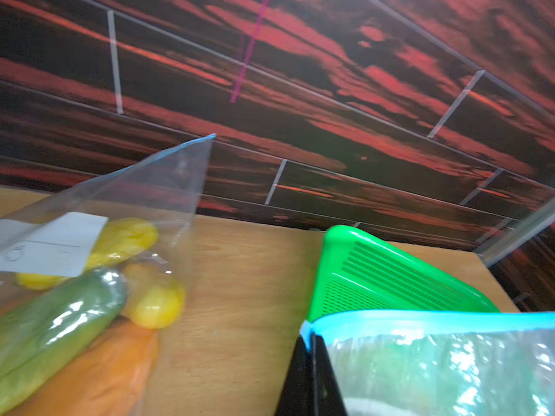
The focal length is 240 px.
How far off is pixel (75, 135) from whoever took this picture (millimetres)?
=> 333
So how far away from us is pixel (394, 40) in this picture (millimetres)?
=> 284
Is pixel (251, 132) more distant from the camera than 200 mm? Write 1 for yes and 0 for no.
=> 1
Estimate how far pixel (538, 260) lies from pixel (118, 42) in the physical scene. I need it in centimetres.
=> 98.0
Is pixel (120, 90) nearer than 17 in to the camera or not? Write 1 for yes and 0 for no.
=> 1
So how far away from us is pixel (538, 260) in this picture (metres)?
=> 0.585
